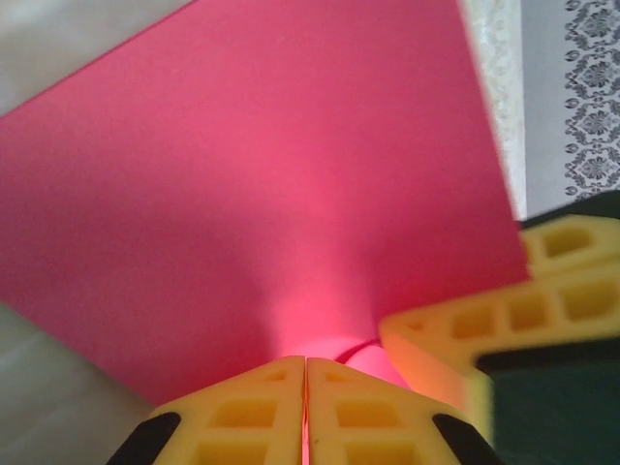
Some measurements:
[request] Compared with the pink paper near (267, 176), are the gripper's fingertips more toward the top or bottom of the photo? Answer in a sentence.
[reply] The gripper's fingertips are nearer the bottom of the photo than the pink paper near (267, 176).
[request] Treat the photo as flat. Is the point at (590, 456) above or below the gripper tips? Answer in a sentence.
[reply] The point at (590, 456) appears below the gripper tips in the photo.
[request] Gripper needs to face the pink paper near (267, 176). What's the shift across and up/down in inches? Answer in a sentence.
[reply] Move the gripper 0.3 inches left and 2.0 inches up.
